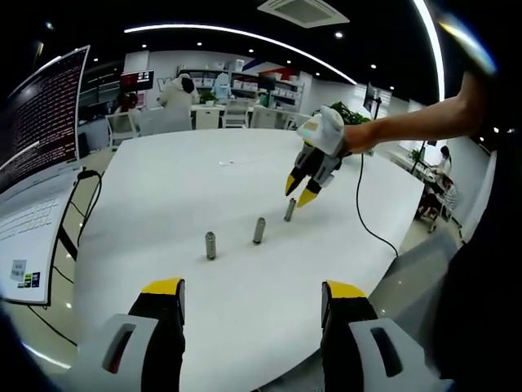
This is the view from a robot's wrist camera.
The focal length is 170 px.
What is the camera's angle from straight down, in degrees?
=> 58
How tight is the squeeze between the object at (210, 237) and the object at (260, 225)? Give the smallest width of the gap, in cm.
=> 7.7
